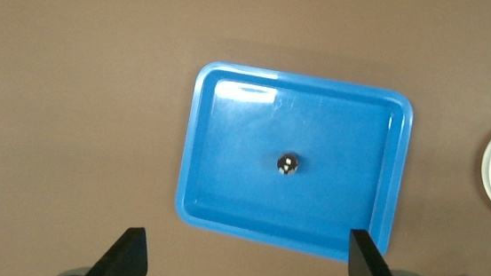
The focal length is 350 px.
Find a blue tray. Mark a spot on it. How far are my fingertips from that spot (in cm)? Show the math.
Where the fingertips would meet: pixel (247, 247), depth ≈ 16.4 cm
Blue tray: pixel (346, 131), depth ≈ 53.7 cm
Forward = object depth - fingertip depth = 53.7 - 16.4 = 37.3 cm
Right of the fingertips ≈ 13.1 cm
Down from the fingertips ≈ -4.0 cm
Total distance = √(forward² + right² + down²) = √(37.3² + 13.1² + (-4.0)²) = 39.7 cm
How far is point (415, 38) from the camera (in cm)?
52.4
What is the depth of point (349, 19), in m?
0.536
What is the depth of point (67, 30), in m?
0.595
